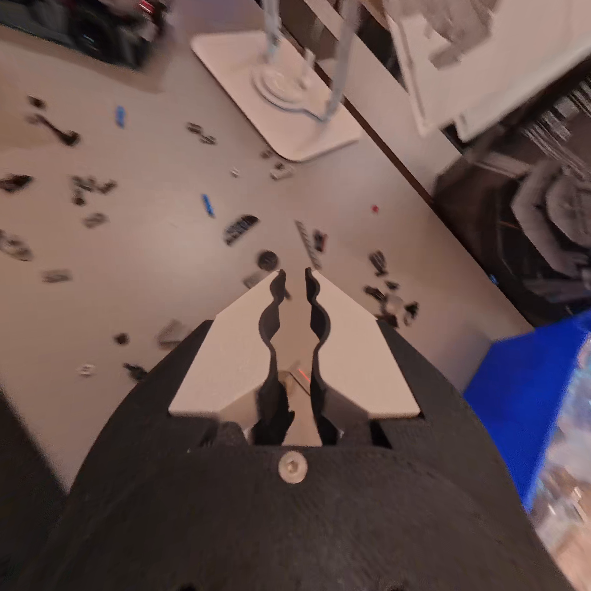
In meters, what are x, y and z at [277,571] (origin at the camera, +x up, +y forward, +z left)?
(-0.042, 0.038, 0.003)

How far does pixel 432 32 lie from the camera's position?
0.604 feet

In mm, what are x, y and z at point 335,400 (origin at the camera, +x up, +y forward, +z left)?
(-29, 69, -11)

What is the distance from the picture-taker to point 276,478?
48 mm

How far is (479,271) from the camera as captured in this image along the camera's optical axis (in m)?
0.37

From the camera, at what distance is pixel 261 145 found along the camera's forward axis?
31.8 centimetres

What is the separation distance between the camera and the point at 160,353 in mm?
208

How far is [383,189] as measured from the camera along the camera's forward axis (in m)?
0.36

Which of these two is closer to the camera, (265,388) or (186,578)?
(186,578)

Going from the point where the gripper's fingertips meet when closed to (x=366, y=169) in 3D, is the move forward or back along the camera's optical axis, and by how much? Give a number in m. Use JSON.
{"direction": "forward", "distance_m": 0.214}

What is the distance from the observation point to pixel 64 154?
236 mm

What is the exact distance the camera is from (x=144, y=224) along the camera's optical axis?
239mm

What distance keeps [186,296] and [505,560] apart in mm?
236

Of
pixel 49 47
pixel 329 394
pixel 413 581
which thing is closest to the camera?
pixel 413 581

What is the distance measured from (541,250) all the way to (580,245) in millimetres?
33

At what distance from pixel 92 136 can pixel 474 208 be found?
468 millimetres

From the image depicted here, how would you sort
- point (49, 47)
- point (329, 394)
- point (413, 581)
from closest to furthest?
point (413, 581), point (329, 394), point (49, 47)

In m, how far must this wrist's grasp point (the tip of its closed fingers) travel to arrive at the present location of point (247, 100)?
0.31

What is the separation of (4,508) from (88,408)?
0.190 feet

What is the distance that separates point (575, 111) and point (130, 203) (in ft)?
1.45

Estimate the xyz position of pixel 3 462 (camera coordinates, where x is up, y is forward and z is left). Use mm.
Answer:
(-101, 149, 176)

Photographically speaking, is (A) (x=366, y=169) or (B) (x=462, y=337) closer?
(B) (x=462, y=337)

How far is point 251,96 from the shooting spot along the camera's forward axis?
0.34m

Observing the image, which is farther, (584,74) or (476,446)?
(584,74)

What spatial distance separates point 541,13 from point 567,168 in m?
0.16

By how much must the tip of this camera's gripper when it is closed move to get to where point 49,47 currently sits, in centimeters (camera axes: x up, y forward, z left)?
(25.3, 11.5, 26.6)

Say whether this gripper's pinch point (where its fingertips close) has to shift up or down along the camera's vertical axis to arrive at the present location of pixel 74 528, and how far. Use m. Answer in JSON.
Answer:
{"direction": "down", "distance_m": 0.056}
